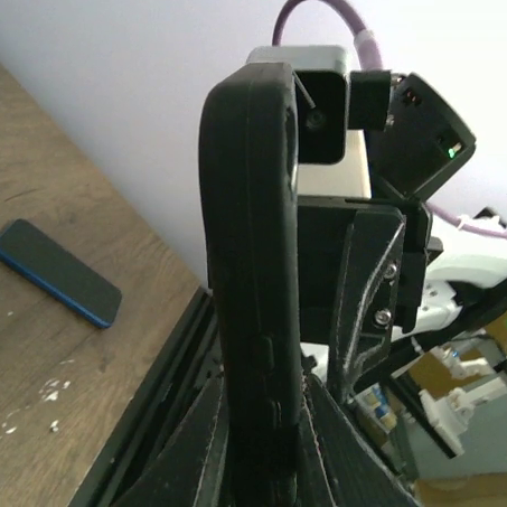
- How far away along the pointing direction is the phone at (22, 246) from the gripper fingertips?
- 338 millimetres
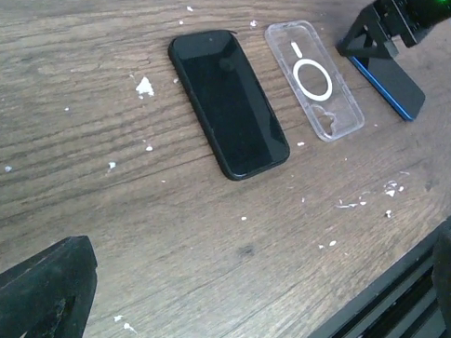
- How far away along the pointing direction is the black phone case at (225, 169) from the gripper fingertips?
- 208 millimetres
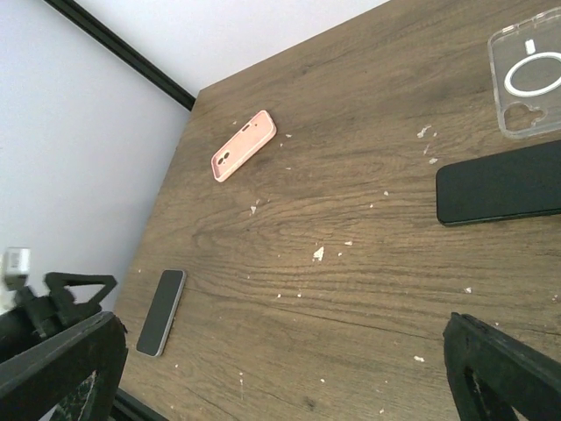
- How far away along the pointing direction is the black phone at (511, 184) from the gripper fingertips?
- 232 millimetres
